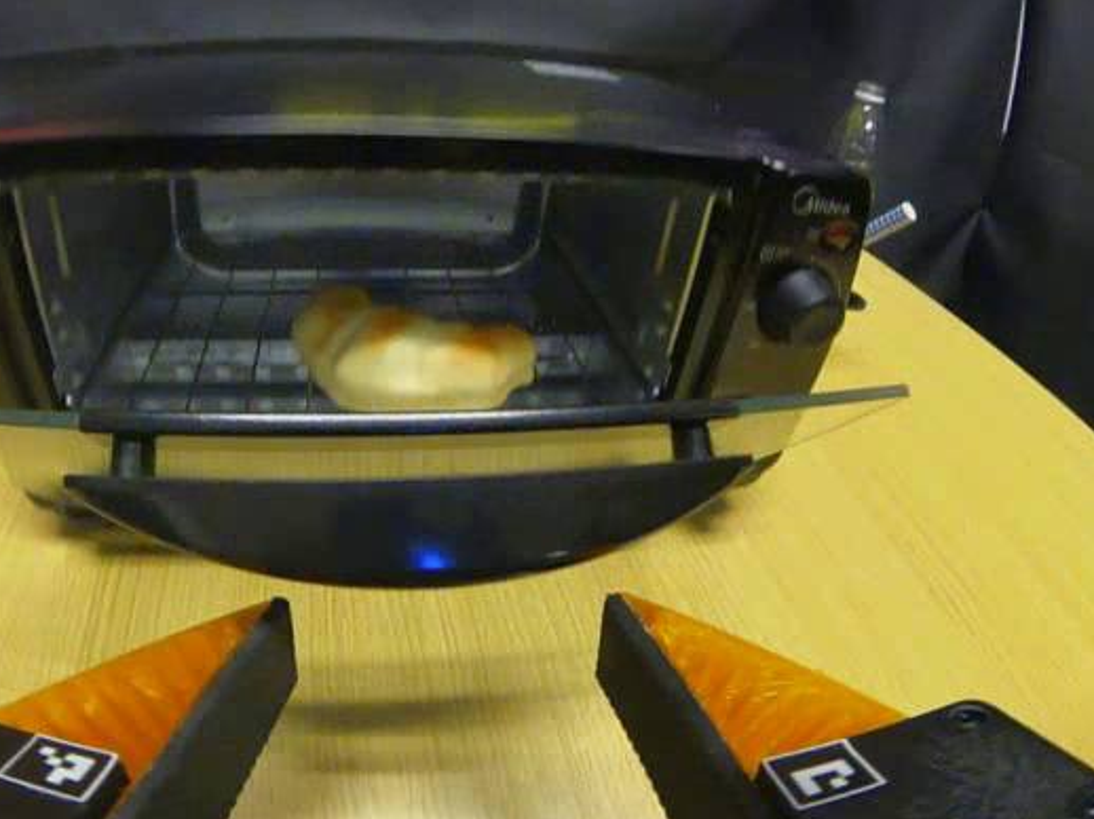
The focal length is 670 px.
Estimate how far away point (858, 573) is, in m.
0.26
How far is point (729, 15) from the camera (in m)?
0.62
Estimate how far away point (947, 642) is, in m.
0.21
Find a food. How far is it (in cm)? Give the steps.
Location: (393, 359)
Opposite edges: (294, 335), (518, 388)
Size in pixels = √((518 - 294)² + (388 - 335)²) = 230 px
Actual size ≈ 8.7 cm
Depth = focal length × actual size / size in pixels = 670 × 8.7 / 230 = 25.3 cm
